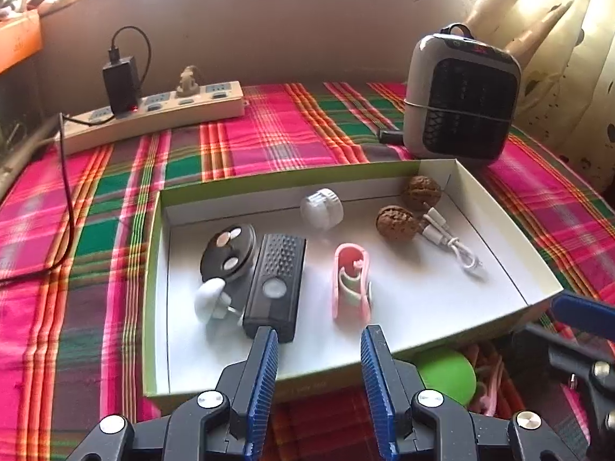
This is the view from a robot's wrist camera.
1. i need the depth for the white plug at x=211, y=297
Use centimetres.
16.4 centimetres.
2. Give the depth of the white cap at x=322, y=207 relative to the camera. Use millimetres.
216 millimetres.
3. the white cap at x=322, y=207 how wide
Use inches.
1.1 inches.
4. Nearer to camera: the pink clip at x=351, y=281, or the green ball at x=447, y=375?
The green ball.
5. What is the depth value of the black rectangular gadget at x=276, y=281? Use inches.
6.9 inches.
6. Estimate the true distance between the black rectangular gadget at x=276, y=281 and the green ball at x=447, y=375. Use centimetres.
9.9 centimetres.
